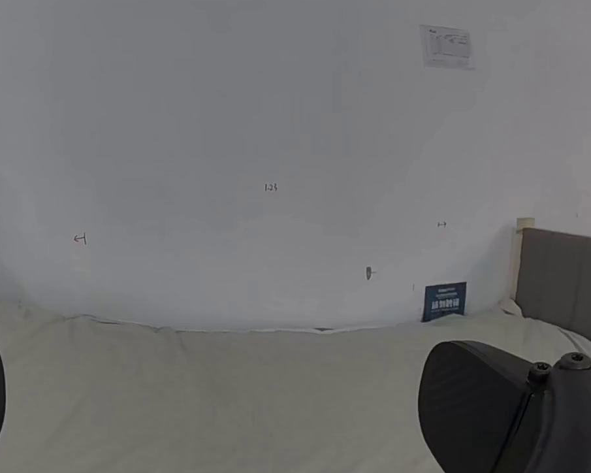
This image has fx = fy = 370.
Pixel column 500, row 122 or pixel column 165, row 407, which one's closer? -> Pixel column 165, row 407
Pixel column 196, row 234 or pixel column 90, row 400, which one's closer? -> Pixel column 90, row 400
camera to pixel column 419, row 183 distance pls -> 117.8 cm
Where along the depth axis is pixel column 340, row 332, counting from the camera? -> 116.8 cm
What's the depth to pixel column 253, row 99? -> 107.5 cm
